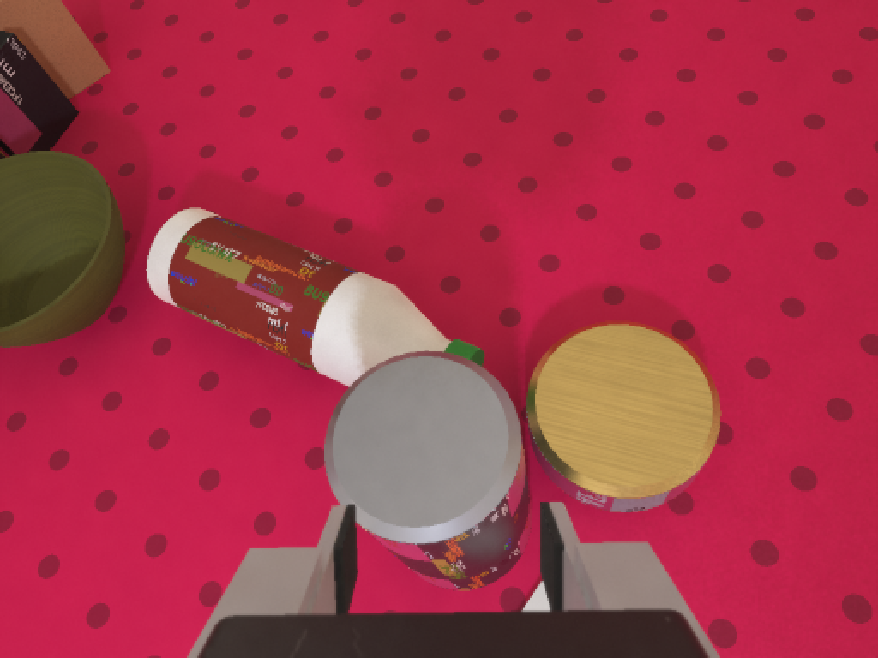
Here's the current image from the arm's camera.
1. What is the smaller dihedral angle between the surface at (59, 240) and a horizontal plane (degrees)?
52 degrees.
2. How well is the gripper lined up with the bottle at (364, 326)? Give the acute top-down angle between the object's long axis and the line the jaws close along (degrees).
29 degrees.
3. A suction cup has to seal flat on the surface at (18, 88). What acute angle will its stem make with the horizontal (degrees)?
0 degrees.
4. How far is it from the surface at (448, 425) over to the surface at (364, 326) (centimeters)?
11 cm.
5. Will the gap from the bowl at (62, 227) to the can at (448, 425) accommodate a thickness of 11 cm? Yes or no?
Yes.
